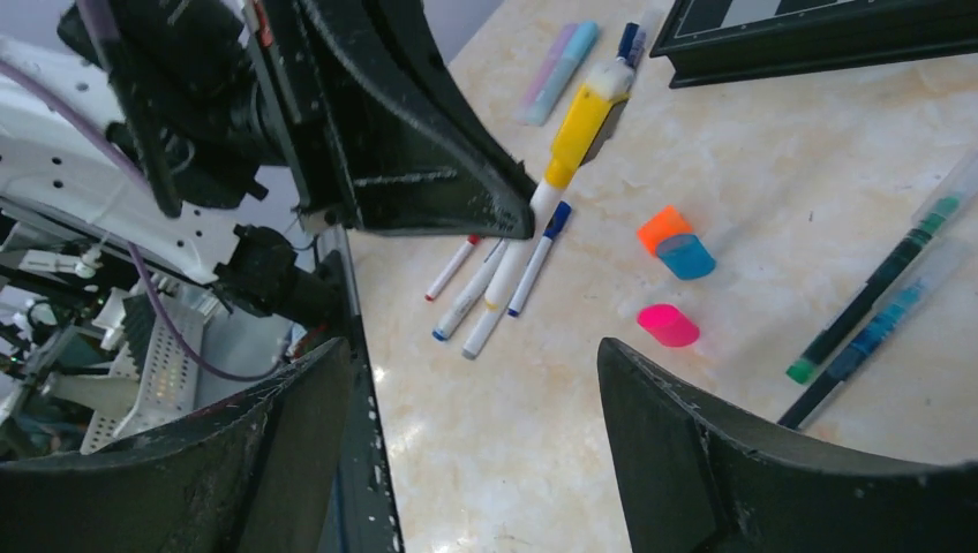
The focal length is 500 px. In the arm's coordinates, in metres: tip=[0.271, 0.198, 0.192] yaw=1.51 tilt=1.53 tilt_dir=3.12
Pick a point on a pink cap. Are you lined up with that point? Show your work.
Pink cap: at (663, 319)
Spot straight below the gripper: (697, 480)
Gap right in the image ≈ 0.012 m (measured parallel to the ground, though from here the point appears left of the landing spot)
Gap up in the image ≈ 0.079 m
Image right, in the arm's axes = (cos(yaw), sin(yaw)) = (cos(1.51), sin(1.51)) = (0.061, 0.998)
Image up, in the arm's axes = (-sin(yaw), cos(yaw)) = (-0.998, 0.061)
Move = gap right * image right + gap up * image up = 0.012 * (0.061, 0.998) + 0.079 * (-0.998, 0.061) = (-0.078, 0.017) m
Target = tip + move = (0.271, 0.198) + (-0.078, 0.017) = (0.193, 0.215) m
Distance to move = sqrt((-0.078)^2 + 0.017^2) = 0.080 m
Lined up (within 0.02 m)? 0.080 >= 0.02, so no
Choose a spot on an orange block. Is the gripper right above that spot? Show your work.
Orange block: at (667, 225)
Spot straight below the gripper: (697, 480)
Gap right in the image ≈ 0.026 m (measured parallel to the ground, though from here the point appears left of the landing spot)
Gap up in the image ≈ 0.156 m
Image right, in the arm's axes = (cos(yaw), sin(yaw)) = (cos(1.51), sin(1.51)) = (0.061, 0.998)
Image up, in the arm's axes = (-sin(yaw), cos(yaw)) = (-0.998, 0.061)
Move = gap right * image right + gap up * image up = 0.026 * (0.061, 0.998) + 0.156 * (-0.998, 0.061) = (-0.154, 0.035) m
Target = tip + move = (0.271, 0.198) + (-0.154, 0.035) = (0.117, 0.233) m
Distance to move = sqrt((-0.154)^2 + 0.035^2) = 0.158 m
Lined up (within 0.02 m)? 0.158 >= 0.02, so no
